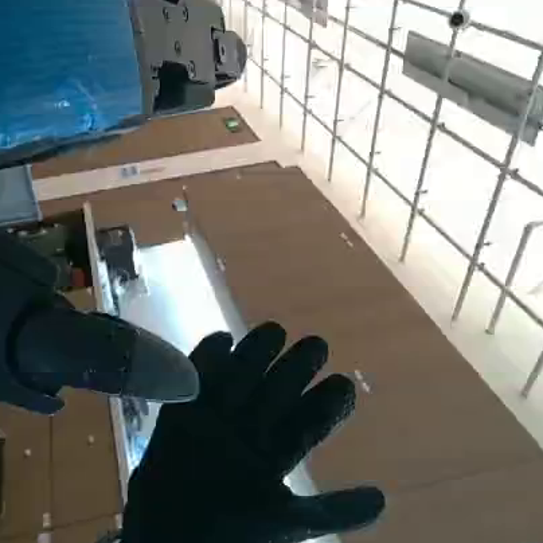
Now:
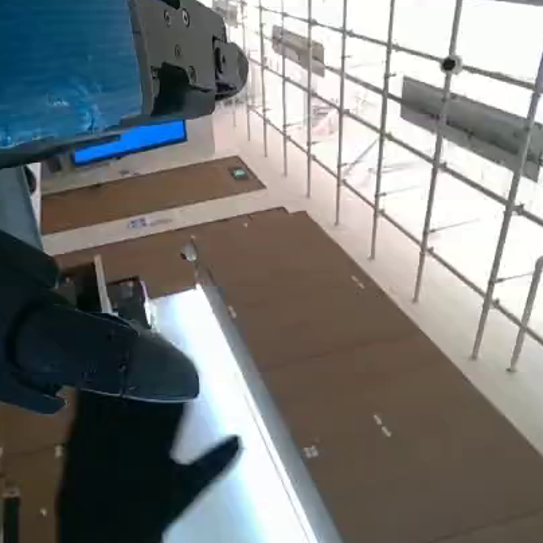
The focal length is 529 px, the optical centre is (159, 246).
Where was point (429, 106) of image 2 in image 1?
[432, 64]
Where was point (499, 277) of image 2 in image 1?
[486, 241]
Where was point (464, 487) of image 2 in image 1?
[436, 441]
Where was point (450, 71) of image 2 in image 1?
[458, 27]
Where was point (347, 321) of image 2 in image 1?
[334, 279]
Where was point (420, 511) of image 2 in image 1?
[392, 462]
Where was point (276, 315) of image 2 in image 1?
[264, 269]
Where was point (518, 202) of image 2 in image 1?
[513, 166]
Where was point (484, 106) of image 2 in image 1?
[488, 66]
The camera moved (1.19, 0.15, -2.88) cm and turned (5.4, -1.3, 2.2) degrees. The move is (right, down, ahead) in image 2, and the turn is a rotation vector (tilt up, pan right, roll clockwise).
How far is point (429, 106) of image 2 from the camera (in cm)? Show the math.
Same point in image 1: (432, 64)
Lens distortion: small
With the camera's turn undone = (432, 64) rotated by (-5.4, 1.3, -2.2) degrees = (433, 106)
Shift in x = 433 − 429 = 4 px, too small to triangulate
Depth ≈ 321.3 cm
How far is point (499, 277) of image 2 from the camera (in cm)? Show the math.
Same point in image 1: (486, 241)
Lens distortion: small
With the camera's turn undone = (486, 241) rotated by (-5.4, 1.3, -2.2) degrees = (504, 278)
Shift in x = 504 − 499 = 5 px, too small to triangulate
Depth ≈ 293.7 cm
